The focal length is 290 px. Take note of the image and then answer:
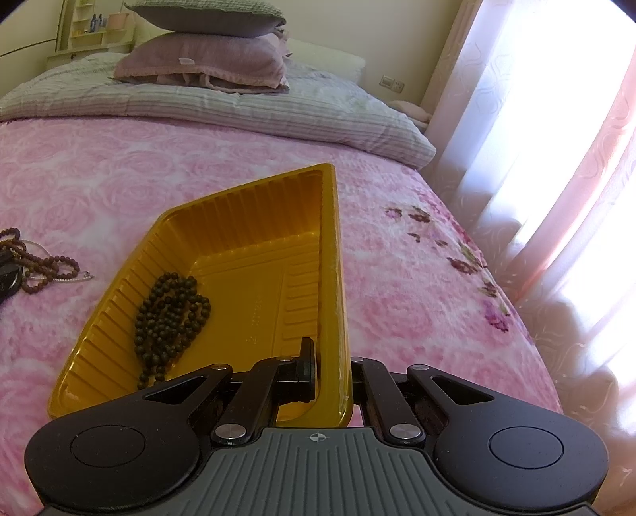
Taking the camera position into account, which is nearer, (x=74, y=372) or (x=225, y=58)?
(x=74, y=372)

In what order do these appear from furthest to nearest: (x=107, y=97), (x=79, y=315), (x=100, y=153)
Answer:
(x=107, y=97) > (x=100, y=153) > (x=79, y=315)

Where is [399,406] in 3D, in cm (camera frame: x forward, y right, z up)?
(6.5, 2.0, -3.2)

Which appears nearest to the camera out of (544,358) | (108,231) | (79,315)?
(79,315)

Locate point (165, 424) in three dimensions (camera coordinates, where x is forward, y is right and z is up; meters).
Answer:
(0.055, -0.035, -0.034)

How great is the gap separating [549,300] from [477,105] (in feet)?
3.50

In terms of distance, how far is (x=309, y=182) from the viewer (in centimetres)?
26.0

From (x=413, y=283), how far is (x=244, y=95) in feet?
1.99

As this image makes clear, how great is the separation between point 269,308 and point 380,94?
6.864 ft

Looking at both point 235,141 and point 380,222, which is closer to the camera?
point 380,222

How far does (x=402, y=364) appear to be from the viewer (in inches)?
11.47

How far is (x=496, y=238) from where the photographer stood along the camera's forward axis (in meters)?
1.08

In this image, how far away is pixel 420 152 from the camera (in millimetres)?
781

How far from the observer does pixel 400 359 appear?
297 millimetres

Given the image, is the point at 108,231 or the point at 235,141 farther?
the point at 235,141

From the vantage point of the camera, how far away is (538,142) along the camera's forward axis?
0.86m

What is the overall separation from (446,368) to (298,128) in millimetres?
639

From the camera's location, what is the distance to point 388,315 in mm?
343

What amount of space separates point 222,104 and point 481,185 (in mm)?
1170

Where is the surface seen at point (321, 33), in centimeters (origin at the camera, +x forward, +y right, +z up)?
(144.7, 2.5, 155.3)

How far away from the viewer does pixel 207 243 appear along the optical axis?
0.29 m

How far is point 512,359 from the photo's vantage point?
0.34 m

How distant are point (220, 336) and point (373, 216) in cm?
38.5
